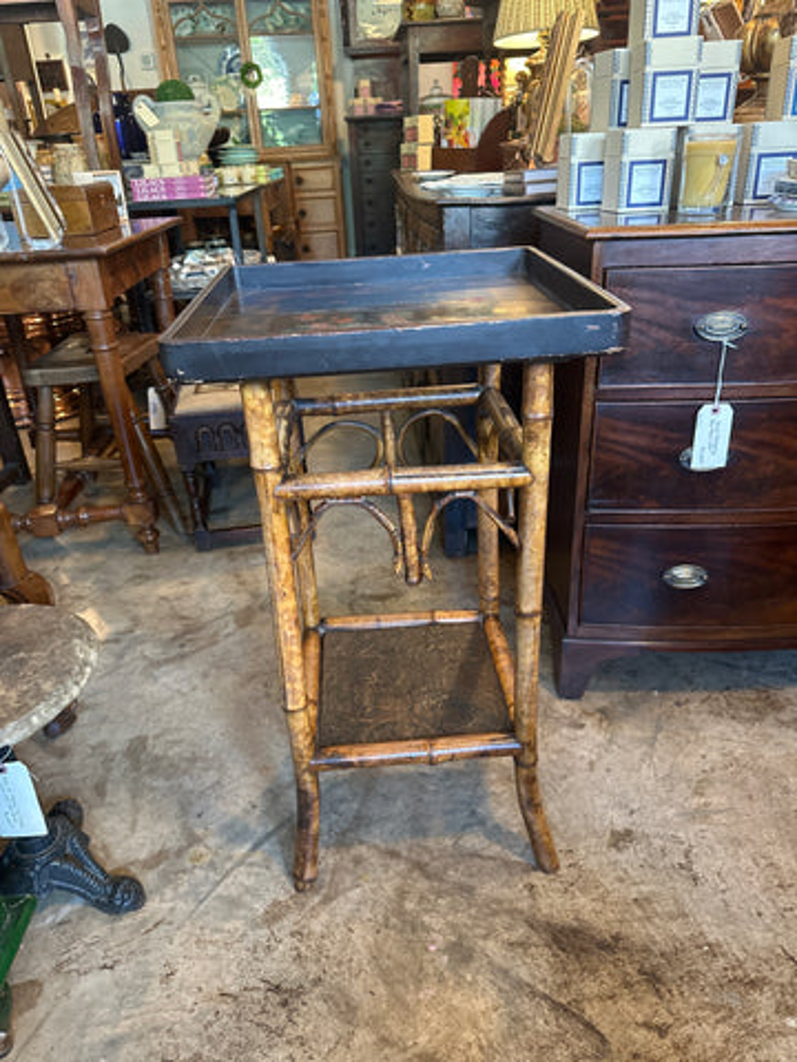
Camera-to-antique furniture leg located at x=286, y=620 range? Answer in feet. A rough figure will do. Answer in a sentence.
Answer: The depth is 4 ft.
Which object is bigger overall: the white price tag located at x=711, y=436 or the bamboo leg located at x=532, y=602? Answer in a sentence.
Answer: The bamboo leg is the bigger object.
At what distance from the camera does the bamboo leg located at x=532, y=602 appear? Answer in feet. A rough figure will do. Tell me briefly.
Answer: Close to 4 ft.
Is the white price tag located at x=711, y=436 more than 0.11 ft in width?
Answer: Yes.
